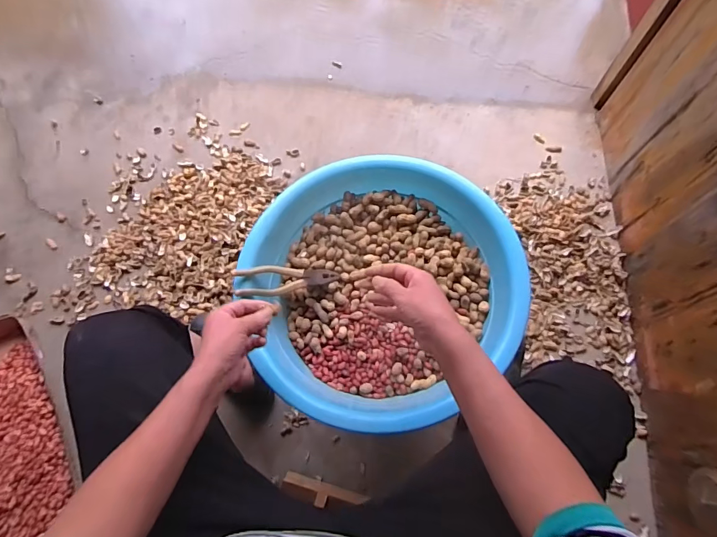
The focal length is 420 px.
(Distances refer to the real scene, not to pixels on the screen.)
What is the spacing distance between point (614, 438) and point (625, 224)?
732 millimetres

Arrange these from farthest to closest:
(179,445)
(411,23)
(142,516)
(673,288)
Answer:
(411,23) → (673,288) → (179,445) → (142,516)

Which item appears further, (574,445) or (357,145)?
(357,145)

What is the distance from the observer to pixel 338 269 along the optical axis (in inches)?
30.20

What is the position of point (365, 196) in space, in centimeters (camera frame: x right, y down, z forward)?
(1.3, -13.2, 76.8)

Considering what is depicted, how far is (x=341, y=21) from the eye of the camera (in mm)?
1342

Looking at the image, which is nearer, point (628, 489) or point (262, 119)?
point (628, 489)

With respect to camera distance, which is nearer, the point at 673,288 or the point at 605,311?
the point at 673,288

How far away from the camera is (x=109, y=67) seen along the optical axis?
1.260m

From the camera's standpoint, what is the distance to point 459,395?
42.0 centimetres

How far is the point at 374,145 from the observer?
1.177m

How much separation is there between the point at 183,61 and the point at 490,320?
3.899ft

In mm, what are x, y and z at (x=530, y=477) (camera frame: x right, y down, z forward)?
(151, 184, 366)

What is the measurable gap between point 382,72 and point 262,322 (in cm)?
98.7

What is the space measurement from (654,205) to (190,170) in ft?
3.699

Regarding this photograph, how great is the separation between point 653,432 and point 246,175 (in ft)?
3.595

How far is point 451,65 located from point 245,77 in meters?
0.623

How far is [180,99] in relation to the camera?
47.80 inches

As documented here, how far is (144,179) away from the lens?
1.119 meters

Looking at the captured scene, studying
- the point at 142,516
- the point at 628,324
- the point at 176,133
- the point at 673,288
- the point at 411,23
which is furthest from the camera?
the point at 411,23

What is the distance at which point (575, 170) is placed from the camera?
111.3 centimetres

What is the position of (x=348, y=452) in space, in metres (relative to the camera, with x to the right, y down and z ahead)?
(-0.022, 0.389, 0.878)

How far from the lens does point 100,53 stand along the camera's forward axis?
1.287 meters
